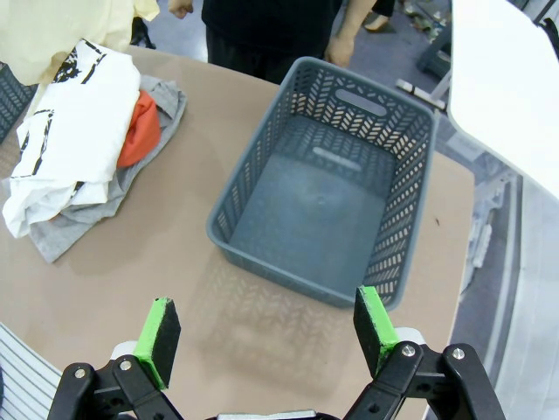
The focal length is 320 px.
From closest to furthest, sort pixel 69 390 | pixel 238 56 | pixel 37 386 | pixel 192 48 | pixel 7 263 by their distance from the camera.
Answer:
1. pixel 69 390
2. pixel 37 386
3. pixel 7 263
4. pixel 238 56
5. pixel 192 48

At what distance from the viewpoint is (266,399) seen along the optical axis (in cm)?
37.6

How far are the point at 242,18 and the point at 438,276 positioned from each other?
66.1 centimetres

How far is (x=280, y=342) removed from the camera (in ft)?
1.329

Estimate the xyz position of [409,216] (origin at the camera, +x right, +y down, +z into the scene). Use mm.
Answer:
(161, -1, 372)

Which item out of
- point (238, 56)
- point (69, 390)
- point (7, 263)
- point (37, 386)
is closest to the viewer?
point (69, 390)

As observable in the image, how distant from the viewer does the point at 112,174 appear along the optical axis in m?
0.391

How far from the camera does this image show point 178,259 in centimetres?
42.8

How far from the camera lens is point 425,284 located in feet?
1.477

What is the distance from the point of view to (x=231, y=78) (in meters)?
0.548

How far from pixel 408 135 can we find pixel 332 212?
17.7 cm

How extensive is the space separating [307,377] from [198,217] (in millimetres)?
273

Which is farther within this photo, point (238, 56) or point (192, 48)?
point (192, 48)

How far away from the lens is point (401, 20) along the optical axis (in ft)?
6.870

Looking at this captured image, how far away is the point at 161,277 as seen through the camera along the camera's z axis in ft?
1.367

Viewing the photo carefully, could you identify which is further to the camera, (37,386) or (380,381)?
(37,386)

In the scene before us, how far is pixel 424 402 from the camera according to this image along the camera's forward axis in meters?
0.390

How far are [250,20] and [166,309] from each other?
2.277 ft

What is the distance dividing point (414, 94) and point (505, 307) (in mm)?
1372

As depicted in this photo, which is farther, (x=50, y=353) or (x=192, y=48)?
(x=192, y=48)

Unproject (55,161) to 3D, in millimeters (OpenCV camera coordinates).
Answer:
(-301, -75, 346)

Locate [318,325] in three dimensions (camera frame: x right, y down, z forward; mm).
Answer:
(53, 148, 418)

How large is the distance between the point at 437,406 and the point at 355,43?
2.244m
